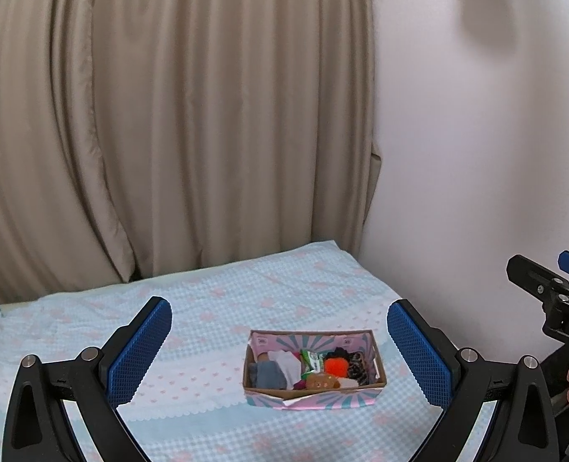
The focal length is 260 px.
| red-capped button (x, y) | can't see any red-capped button |
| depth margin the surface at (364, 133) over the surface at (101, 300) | 24.5 cm |
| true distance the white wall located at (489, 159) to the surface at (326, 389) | 74.5 cm |
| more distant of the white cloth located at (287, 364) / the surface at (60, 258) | the surface at (60, 258) |
